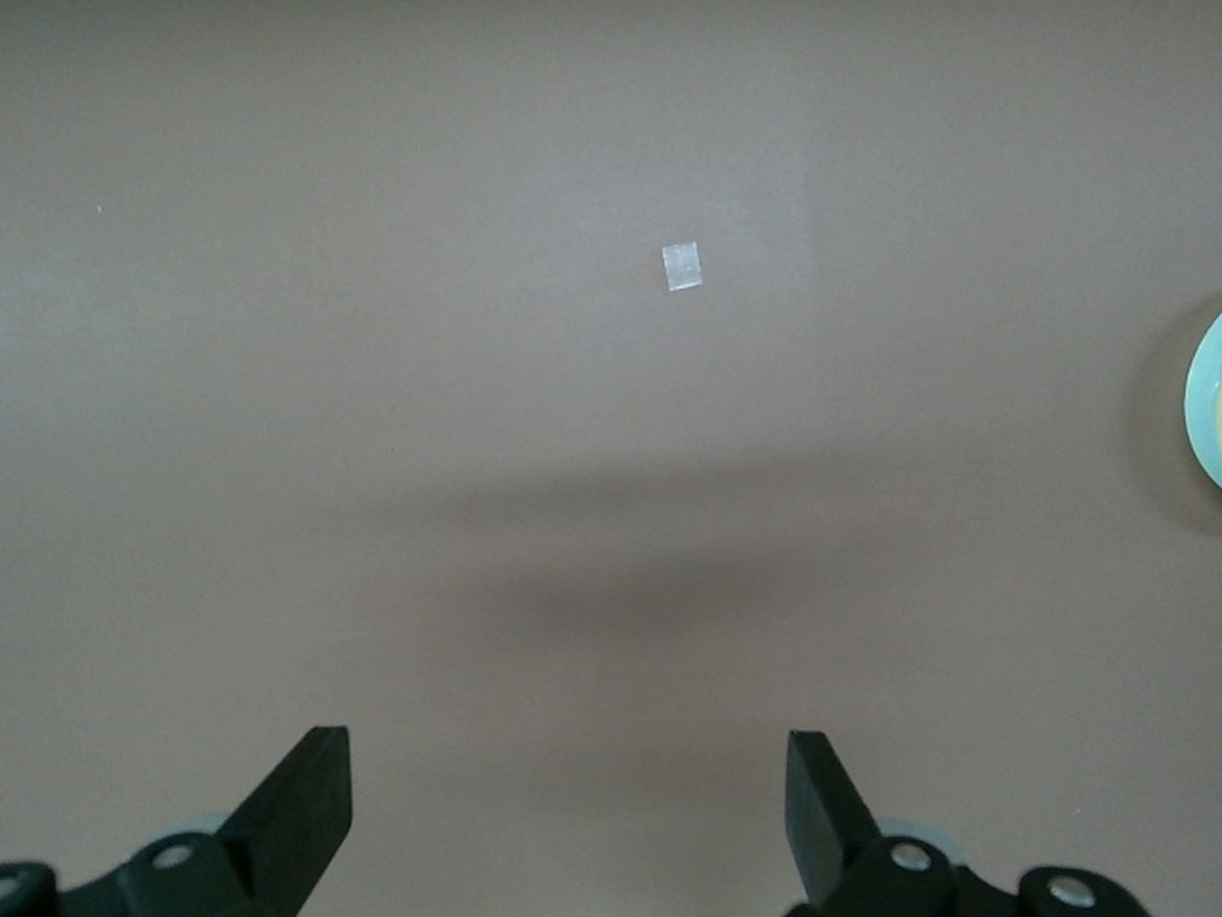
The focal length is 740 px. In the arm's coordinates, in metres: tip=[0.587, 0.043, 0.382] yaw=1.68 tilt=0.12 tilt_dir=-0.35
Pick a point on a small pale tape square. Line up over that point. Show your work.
Small pale tape square: pixel (680, 258)
Where the gripper would land: (631, 447)
Gap right in the picture ≈ 0.037 m
Gap up in the picture ≈ 0.133 m
Picture right, in the arm's axes = (cos(yaw), sin(yaw)) = (cos(1.68), sin(1.68)) = (-0.109, 0.994)
Picture up, in the arm's axes = (-sin(yaw), cos(yaw)) = (-0.994, -0.109)
Move = gap right * picture right + gap up * picture up = 0.037 * (-0.109, 0.994) + 0.133 * (-0.994, -0.109) = (-0.136, 0.022) m
Goal = tip + move = (0.587, 0.043) + (-0.136, 0.022) = (0.451, 0.065) m
Length of the move = sqrt((-0.136)^2 + 0.022^2) = 0.138 m
Lined up to begin with (within 0.02 m)? 0.138 >= 0.02, so no
